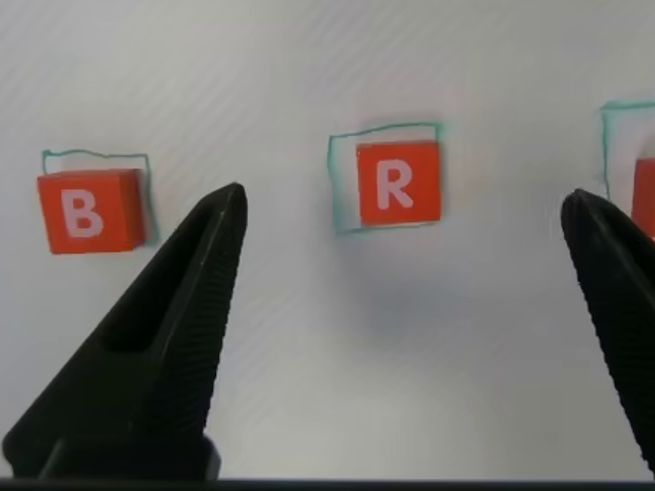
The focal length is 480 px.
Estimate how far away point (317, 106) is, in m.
0.18
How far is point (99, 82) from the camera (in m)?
0.18
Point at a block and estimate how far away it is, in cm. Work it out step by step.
Position in the image: (91, 202)
Edges: (88, 170), (94, 250)
Span in the image = sqrt((94 - 88)**2 + (250 - 170)**2) = 80 px
True span ~ 2.9 cm
Distance = focal length * true span / span in the image = 480 * 2.9 / 80 = 17.4 cm
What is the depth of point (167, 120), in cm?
18.1
